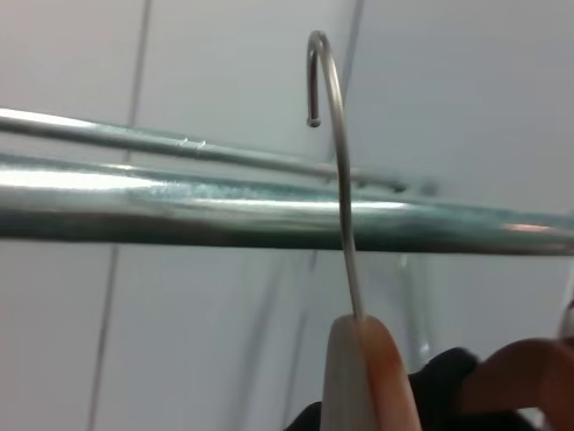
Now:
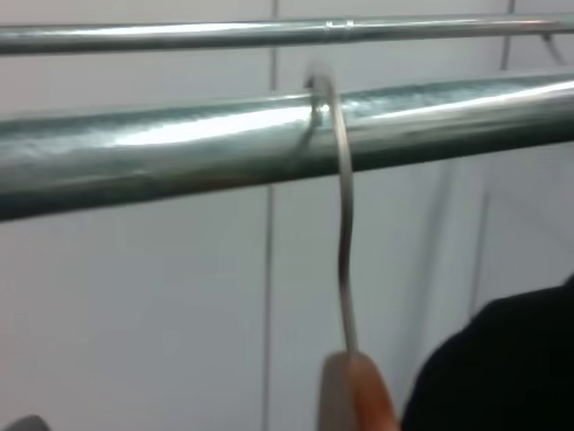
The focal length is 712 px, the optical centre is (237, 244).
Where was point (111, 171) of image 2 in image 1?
[45, 207]
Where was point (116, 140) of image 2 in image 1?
[52, 183]
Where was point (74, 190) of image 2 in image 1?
[11, 219]
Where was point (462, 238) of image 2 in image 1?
[277, 355]
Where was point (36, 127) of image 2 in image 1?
out of view
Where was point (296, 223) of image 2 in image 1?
[127, 323]
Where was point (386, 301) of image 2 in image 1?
[203, 410]
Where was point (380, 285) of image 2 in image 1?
[199, 393]
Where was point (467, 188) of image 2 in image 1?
[285, 309]
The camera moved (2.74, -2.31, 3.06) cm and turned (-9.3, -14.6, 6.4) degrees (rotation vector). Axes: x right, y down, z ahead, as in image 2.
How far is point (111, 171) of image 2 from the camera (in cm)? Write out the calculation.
Same point in image 1: (45, 207)
Lens distortion: small
Corrected for the turn = (45, 207) rotated by (9.3, 14.6, -6.4) degrees = (220, 104)
Shift in x = 220 - 111 = 109 px
Pixels from centre = 220 - 237 = -17 px
Depth = (focal length * move right - pixels from centre * move ahead) / shift = (712 * 2.74 - (-17) * 3.06) / 109 = (1950.88 - (-52.02)) / 109 = 2002.9 / 109 = 18.4 cm
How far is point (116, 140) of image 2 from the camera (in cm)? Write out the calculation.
Same point in image 1: (52, 183)
Lens distortion: small
Corrected for the turn = (52, 183) rotated by (9.3, 14.6, -6.4) degrees = (223, 79)
Shift in x = 223 - 116 = 107 px
Pixels from centre = 223 - 237 = -14 px
Depth = (focal length * move right - pixels from centre * move ahead) / shift = (712 * 2.74 - (-14) * 3.06) / 107 = (1950.88 - (-42.84)) / 107 = 1993.72 / 107 = 18.6 cm
